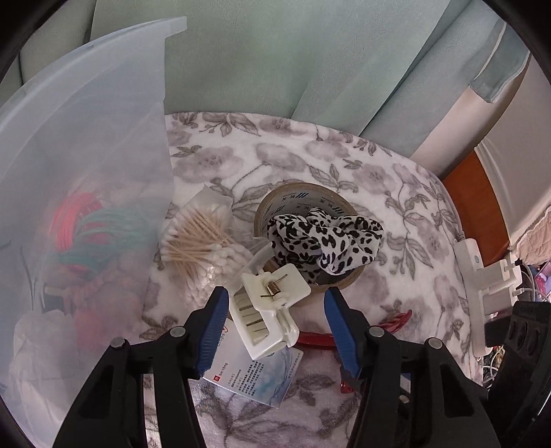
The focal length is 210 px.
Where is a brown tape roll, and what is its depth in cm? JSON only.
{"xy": [276, 203], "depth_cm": 15.0}
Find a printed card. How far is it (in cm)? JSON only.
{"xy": [255, 376], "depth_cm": 11.4}
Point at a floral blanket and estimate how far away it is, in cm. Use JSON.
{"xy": [362, 165], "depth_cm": 26.3}
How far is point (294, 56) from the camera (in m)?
0.17
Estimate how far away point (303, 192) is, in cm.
16.0
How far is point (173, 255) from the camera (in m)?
0.14
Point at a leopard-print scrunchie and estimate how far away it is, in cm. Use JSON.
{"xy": [324, 238], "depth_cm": 10.6}
